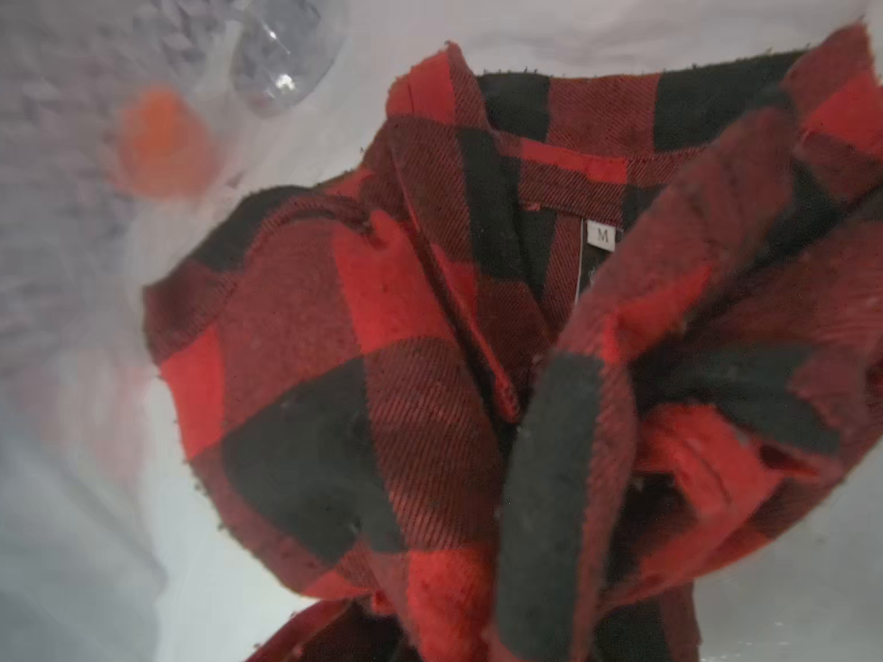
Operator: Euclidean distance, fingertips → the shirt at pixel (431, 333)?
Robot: Roughly 61 mm.
